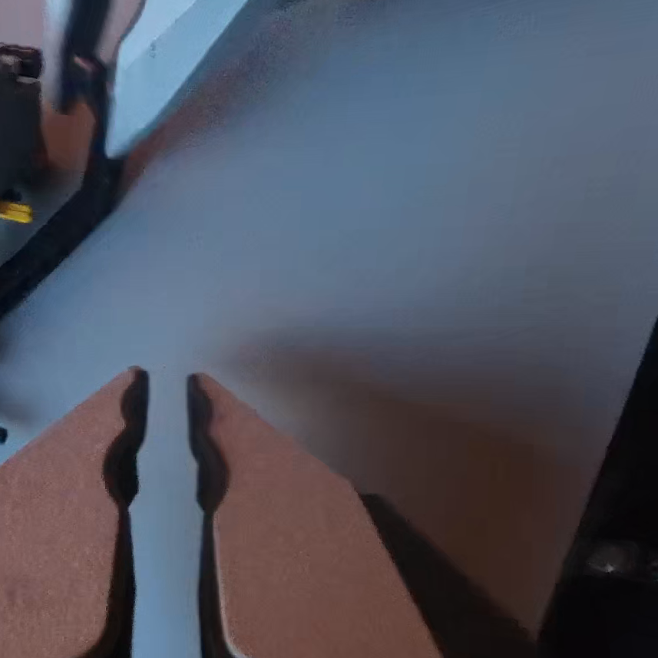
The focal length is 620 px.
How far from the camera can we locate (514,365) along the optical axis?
169 mm

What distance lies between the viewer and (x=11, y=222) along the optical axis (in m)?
0.181

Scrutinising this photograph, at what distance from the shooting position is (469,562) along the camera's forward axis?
0.152 meters

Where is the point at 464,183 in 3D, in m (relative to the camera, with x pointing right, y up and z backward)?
(0.032, 0.035, -0.186)

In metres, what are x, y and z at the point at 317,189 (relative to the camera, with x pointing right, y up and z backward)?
(-0.006, 0.036, -0.185)

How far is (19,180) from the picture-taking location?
0.171 meters

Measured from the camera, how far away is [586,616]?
0.750 feet

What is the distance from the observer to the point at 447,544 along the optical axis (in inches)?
6.04

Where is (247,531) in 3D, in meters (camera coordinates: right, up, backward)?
(-0.012, -0.029, -0.085)

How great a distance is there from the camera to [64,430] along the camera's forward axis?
9.9 cm

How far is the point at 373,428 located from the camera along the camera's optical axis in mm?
163

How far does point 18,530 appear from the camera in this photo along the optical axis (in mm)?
76
